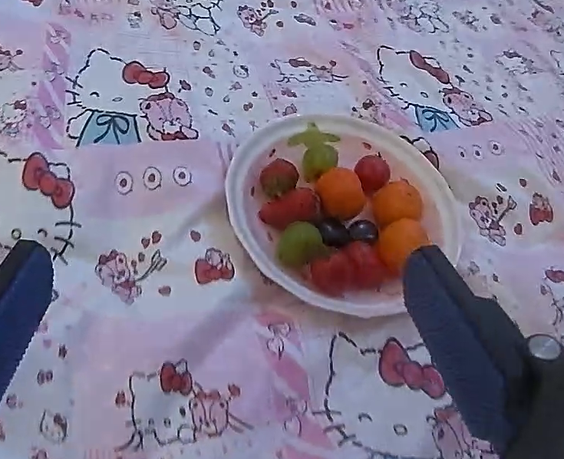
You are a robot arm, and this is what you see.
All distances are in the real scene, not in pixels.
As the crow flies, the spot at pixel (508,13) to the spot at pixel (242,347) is 68.2 cm.
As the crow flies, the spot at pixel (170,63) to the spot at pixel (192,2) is 12.7 cm.
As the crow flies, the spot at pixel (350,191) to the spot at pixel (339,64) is 19.3 cm.
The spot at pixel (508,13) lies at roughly 66.1 cm from the camera.
